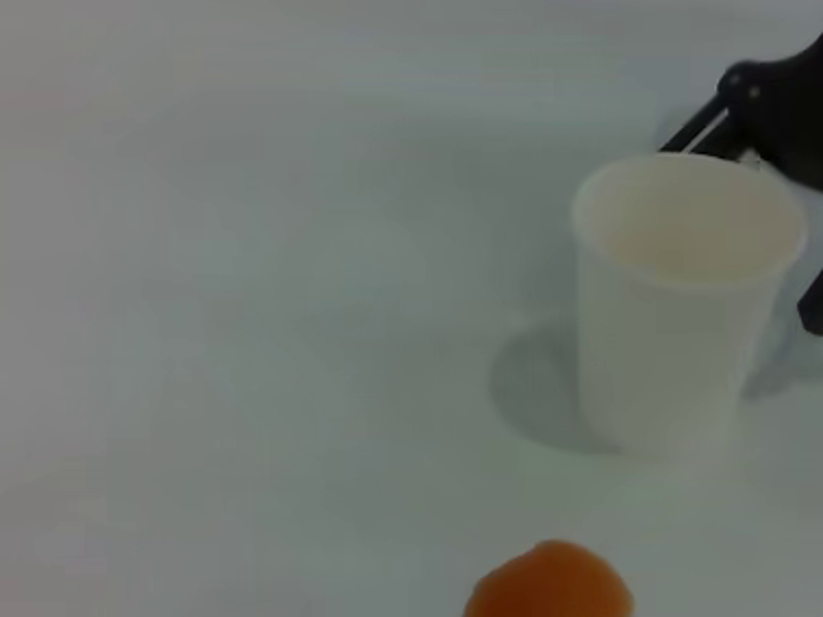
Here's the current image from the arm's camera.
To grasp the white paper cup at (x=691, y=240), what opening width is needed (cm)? 6.1 centimetres
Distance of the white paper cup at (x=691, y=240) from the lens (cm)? 44.4 centimetres
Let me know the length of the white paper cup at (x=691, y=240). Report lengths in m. 0.098 metres
